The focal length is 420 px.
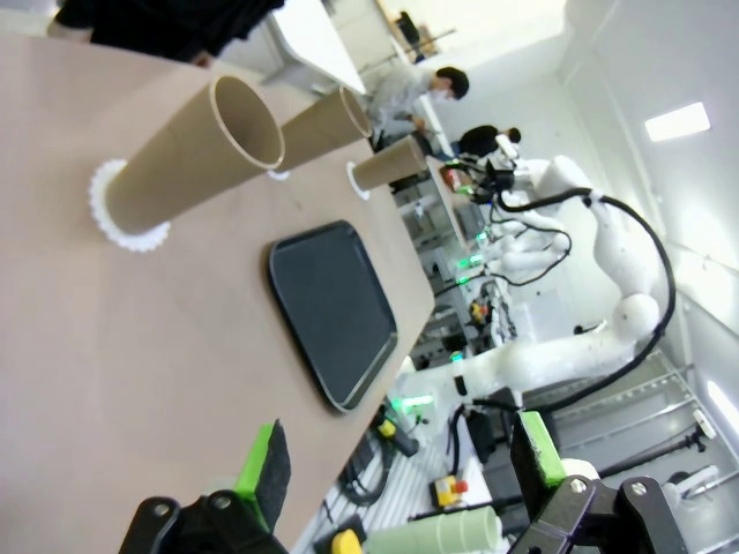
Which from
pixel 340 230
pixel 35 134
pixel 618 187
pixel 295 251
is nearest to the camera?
pixel 35 134

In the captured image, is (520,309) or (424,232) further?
(424,232)

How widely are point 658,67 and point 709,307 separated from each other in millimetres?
1996

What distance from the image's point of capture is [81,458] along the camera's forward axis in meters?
0.236

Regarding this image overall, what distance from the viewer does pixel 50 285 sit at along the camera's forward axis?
0.851 ft

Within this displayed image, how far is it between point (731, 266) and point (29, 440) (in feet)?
11.694

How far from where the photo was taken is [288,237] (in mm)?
582

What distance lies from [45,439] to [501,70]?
4.765m

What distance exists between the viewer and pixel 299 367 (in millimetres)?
527

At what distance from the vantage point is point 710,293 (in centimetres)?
265.2

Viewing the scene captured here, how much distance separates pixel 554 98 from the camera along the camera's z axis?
4541 millimetres

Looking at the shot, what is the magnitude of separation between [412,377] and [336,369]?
1.906 feet

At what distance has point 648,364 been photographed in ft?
13.043

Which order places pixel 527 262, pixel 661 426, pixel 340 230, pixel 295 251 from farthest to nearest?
pixel 661 426 → pixel 527 262 → pixel 340 230 → pixel 295 251

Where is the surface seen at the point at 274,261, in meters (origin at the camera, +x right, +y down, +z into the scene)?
(-0.126, -0.030, 0.551)

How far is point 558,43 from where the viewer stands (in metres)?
3.625

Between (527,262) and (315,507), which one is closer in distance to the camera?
(315,507)

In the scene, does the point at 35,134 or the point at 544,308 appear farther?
the point at 544,308

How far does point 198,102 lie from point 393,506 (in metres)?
0.910

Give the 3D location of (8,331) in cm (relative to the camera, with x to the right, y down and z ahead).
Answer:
(-25.3, 3.4, 21.5)

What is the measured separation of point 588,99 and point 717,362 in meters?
3.136

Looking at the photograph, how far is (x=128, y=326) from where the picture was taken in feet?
1.049

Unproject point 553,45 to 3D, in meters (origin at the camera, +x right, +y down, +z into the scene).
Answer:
(1.940, -2.505, 3.632)
